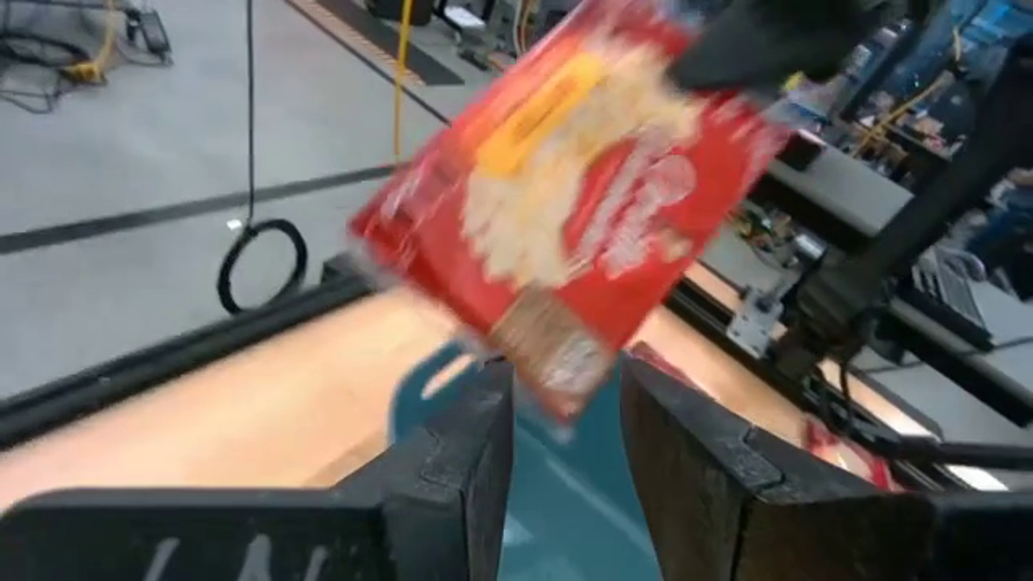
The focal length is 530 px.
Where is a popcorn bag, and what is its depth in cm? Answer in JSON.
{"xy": [543, 220], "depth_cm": 18.0}
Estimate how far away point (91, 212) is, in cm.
150.4
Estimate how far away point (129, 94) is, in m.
2.009
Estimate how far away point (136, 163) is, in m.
1.740
